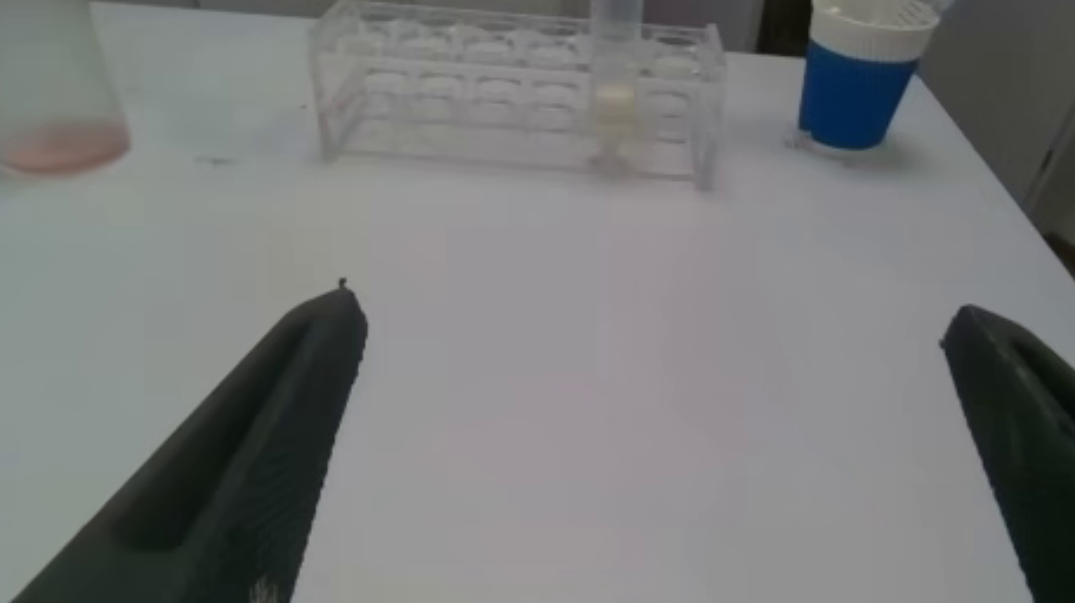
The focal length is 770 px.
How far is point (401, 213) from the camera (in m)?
0.43
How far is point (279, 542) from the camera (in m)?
0.09
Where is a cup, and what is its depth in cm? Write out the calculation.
Pixel: (871, 22)
Endpoints: (807, 64), (910, 76)
Size in pixels = √((910 - 807)² + (76 - 64)²) = 104 px
Physical size ≈ 6.3 cm
Depth = focal length · physical size / size in pixels = 770 · 6.3 / 104 = 46.6 cm
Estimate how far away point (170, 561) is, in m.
0.07
